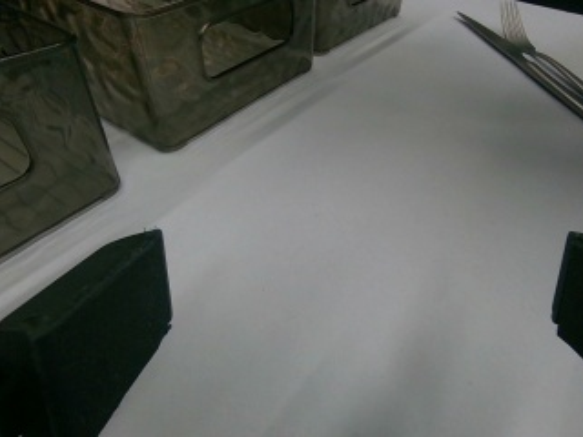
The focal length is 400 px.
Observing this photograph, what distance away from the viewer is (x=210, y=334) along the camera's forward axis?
0.154 m

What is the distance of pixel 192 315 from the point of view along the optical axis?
0.525 feet

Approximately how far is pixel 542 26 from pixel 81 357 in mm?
516

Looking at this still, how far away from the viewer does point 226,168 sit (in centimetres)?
22.6

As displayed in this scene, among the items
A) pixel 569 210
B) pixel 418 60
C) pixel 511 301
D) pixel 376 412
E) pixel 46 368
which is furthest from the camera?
pixel 418 60

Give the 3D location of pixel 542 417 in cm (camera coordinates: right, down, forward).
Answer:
(8.7, 6.9, 12.9)

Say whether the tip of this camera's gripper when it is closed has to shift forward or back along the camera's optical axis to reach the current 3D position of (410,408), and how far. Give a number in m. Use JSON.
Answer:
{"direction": "forward", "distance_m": 0.021}

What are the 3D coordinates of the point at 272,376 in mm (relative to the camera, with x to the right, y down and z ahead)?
(-7, 56, 142)

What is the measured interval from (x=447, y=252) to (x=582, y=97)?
0.211 metres

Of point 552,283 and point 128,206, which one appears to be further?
point 128,206

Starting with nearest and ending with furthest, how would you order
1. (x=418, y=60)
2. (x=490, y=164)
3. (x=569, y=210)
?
(x=569, y=210), (x=490, y=164), (x=418, y=60)

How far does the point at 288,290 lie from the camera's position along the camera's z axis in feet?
0.551

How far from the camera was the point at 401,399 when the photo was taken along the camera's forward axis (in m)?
0.135

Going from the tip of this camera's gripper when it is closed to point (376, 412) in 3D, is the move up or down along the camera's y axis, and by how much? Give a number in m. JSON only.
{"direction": "down", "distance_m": 0.060}

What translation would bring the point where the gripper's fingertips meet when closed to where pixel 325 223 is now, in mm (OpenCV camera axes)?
(-3, -4, 85)

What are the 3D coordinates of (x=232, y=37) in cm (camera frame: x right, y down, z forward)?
(-5.1, -15.8, 34.8)

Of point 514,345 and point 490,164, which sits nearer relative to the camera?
point 514,345

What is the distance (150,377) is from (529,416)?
13.3 centimetres

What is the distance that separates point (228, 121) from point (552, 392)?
0.223m

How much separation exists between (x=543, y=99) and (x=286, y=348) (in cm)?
28.4

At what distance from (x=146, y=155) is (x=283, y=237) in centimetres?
10.1

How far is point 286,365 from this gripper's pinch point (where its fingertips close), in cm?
6.2

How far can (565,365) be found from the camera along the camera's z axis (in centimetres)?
14.2

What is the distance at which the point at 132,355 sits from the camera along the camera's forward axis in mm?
79

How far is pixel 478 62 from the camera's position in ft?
1.099

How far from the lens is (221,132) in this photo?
251mm

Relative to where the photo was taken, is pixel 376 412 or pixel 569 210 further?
pixel 569 210
